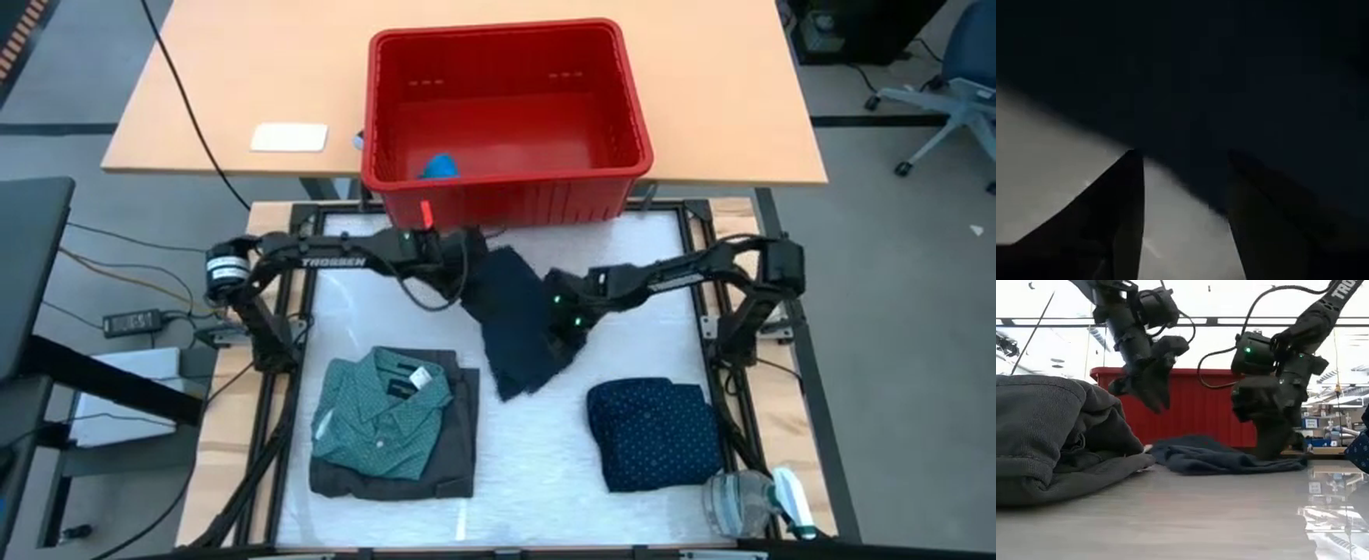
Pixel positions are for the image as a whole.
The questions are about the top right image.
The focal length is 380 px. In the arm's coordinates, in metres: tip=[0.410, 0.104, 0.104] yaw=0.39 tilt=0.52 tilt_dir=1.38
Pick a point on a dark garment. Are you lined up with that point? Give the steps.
Dark garment: pixel (1176, 40)
Where the gripper would land: (1120, 151)
Error right in the picture ≈ 0.032 m
Error up in the picture ≈ 0.062 m
Picture right, in the arm's axes = (cos(yaw), sin(yaw)) = (cos(0.39), sin(0.39)) = (0.925, 0.380)
Picture up, in the arm's axes = (-sin(yaw), cos(yaw)) = (-0.380, 0.925)
Move = error right * picture right + error up * picture up = 0.032 * (0.925, 0.380) + 0.062 * (-0.380, 0.925) = (0.006, 0.070) m
Goal = tip + move = (0.410, 0.104) + (0.006, 0.070) = (0.416, 0.174) m
Length of the move = sqrt(0.006^2 + 0.070^2) = 0.070 m
Lined up (within 0.02 m)? 0.070 >= 0.02, so no
